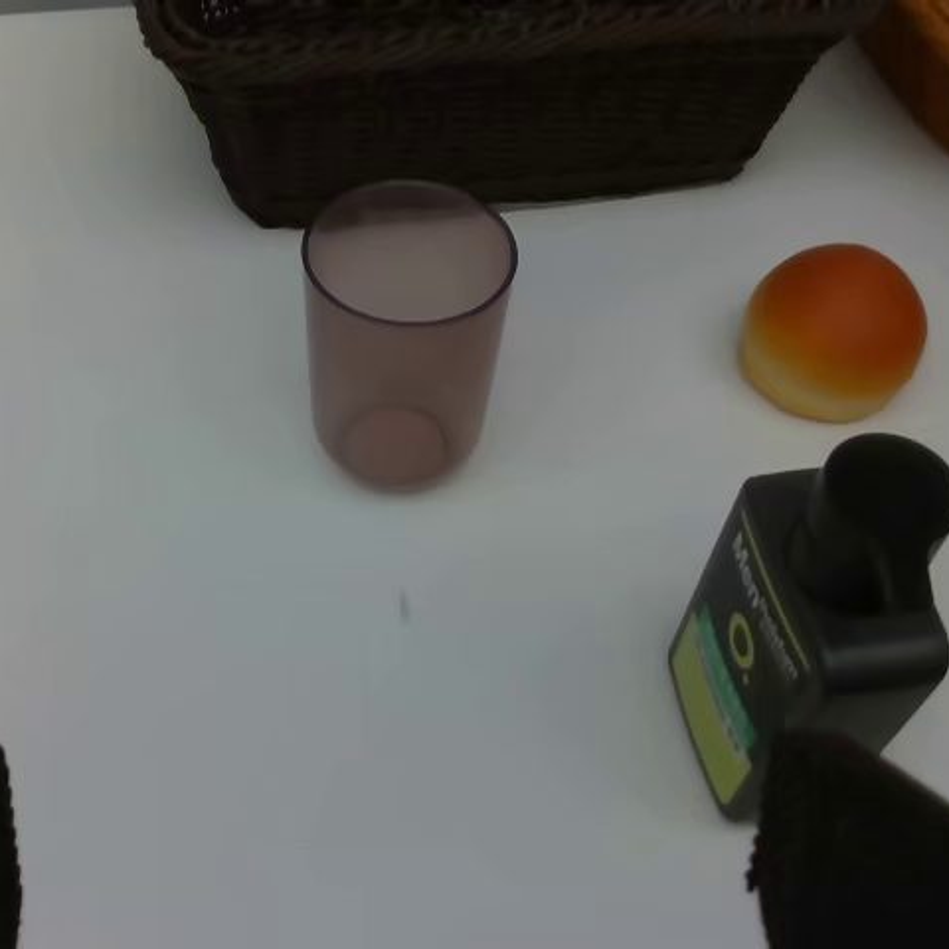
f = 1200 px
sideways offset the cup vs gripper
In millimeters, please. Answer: 14 to the right
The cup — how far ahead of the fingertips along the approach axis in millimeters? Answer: 240
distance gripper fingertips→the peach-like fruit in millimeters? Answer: 359
